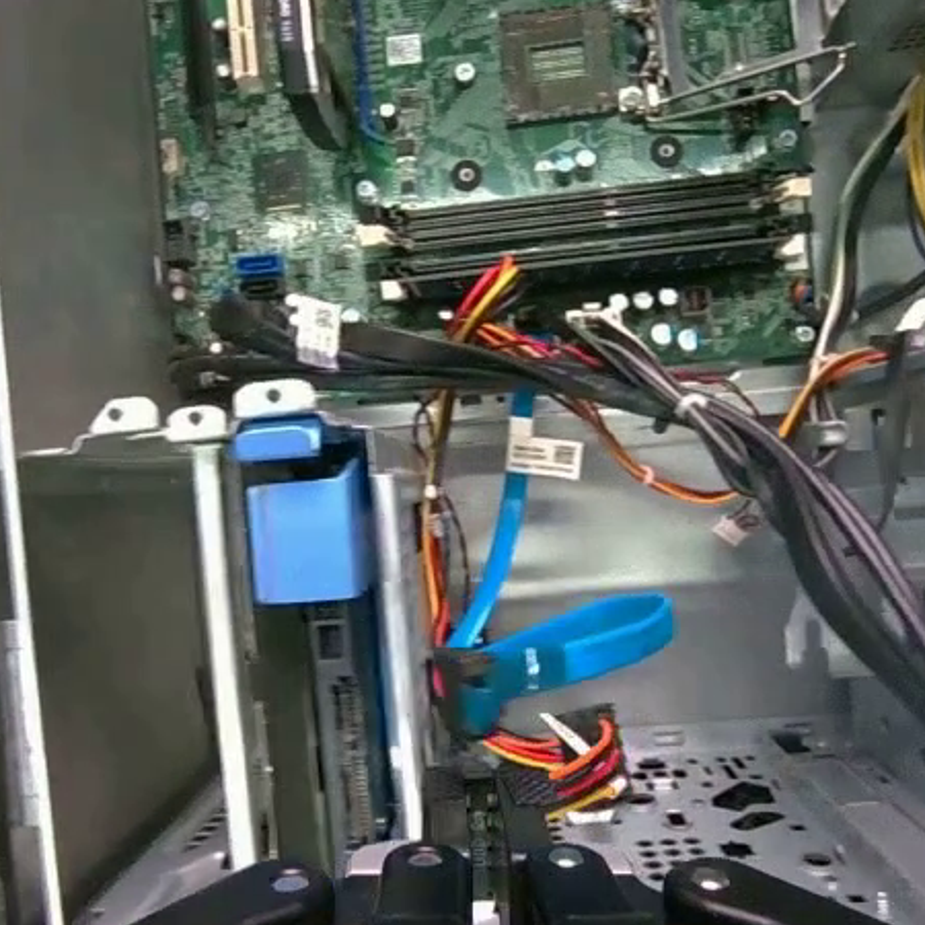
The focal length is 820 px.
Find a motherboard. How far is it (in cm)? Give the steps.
Pixel: (366, 144)
Edges: (163, 177), (802, 177)
Apparent span = 802 - 163 = 639 px
True span ≈ 23.8 cm
Distance from the camera = focal length × true span / apparent span = 820 × 23.8 / 639 = 30.5 cm
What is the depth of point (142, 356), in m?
0.282
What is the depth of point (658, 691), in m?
0.324
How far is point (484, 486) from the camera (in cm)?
32.9
